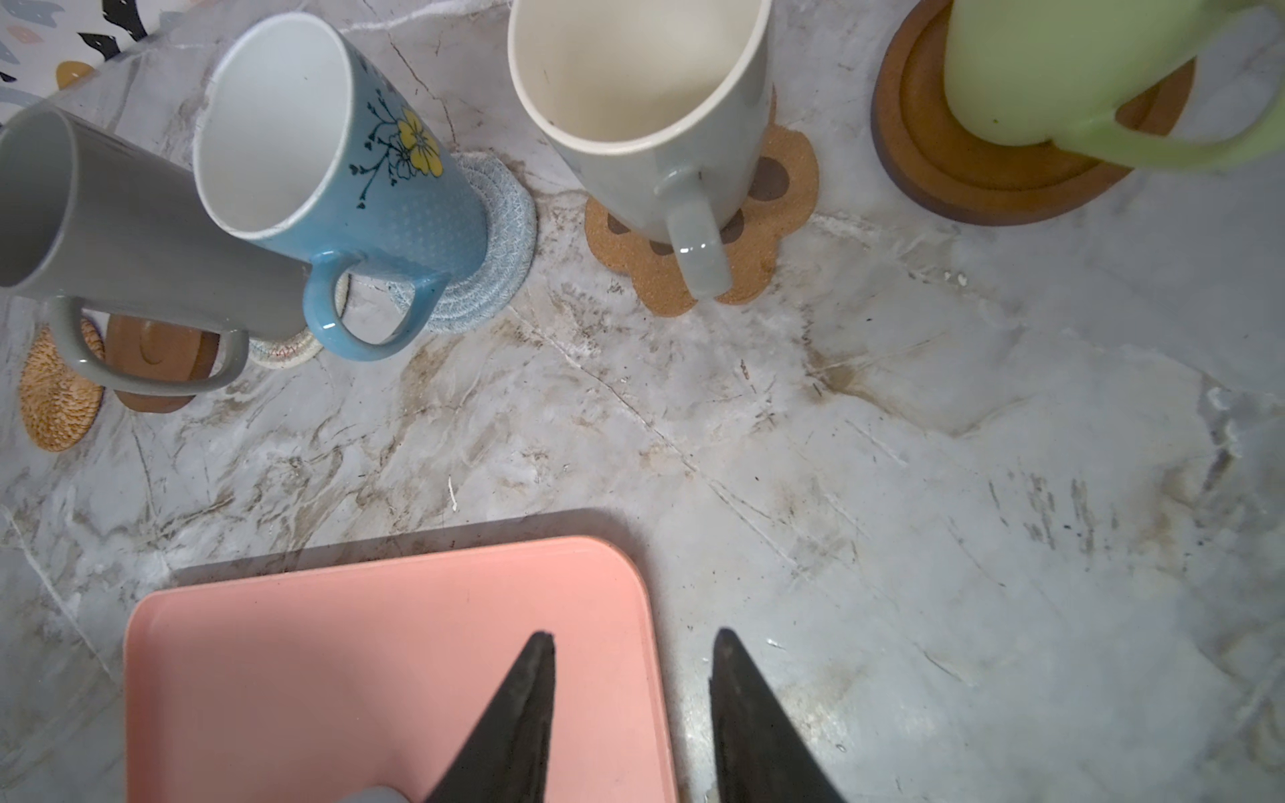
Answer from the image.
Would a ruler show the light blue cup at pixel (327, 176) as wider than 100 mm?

no

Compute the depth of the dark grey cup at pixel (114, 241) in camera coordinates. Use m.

The camera is 0.200 m from the dark grey cup at pixel (114, 241).

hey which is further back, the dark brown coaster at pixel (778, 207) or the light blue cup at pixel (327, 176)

It's the dark brown coaster.

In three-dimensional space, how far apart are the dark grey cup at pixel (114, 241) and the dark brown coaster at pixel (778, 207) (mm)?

That's roughly 301 mm.

